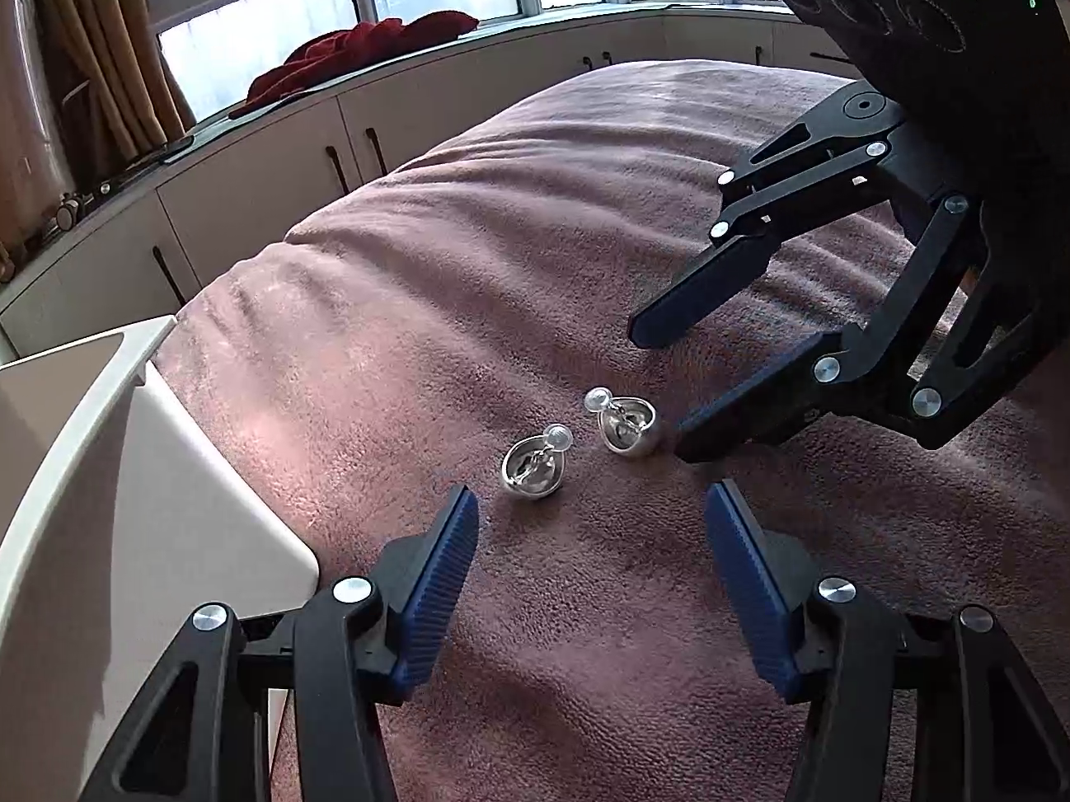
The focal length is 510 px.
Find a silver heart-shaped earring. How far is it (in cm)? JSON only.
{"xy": [628, 420], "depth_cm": 16.1}
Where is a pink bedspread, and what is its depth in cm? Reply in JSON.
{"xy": [363, 368], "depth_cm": 20.3}
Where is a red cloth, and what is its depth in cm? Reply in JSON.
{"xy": [330, 55], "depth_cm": 84.6}
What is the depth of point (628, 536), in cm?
13.5
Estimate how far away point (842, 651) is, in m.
0.060
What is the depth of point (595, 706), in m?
0.099
